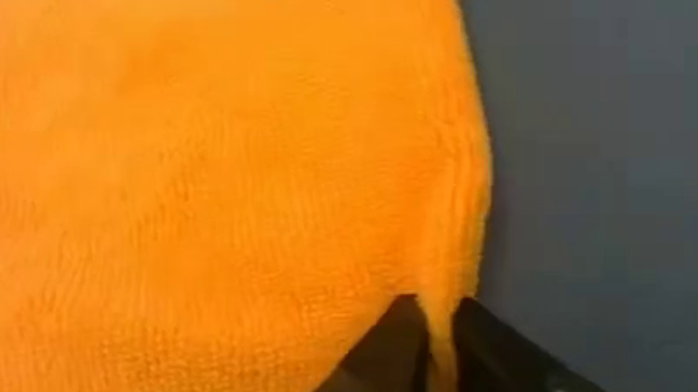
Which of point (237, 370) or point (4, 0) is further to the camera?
point (4, 0)

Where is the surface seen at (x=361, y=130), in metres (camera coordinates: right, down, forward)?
(0.003, -0.014, 0.125)

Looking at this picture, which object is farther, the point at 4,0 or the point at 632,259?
the point at 4,0

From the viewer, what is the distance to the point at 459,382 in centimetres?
8.8

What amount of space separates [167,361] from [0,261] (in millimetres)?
46

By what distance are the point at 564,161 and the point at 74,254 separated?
10.7cm

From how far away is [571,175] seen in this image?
0.117m

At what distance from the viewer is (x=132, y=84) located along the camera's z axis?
0.453 ft

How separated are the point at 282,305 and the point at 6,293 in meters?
0.061

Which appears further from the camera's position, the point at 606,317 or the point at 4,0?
the point at 4,0

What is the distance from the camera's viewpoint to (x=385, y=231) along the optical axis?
11.6 cm

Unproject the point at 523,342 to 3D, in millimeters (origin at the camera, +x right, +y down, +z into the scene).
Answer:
(26, 22, 82)

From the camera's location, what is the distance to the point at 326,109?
0.128 m

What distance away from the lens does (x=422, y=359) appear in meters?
0.082

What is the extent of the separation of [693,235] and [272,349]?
0.087m

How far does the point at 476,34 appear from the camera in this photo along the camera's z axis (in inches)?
5.24

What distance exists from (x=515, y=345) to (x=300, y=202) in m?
0.057

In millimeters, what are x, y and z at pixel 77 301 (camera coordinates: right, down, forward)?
(-56, 22, 120)

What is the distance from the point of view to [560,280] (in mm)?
110

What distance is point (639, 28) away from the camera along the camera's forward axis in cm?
12.7

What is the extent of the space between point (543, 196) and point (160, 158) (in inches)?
3.31
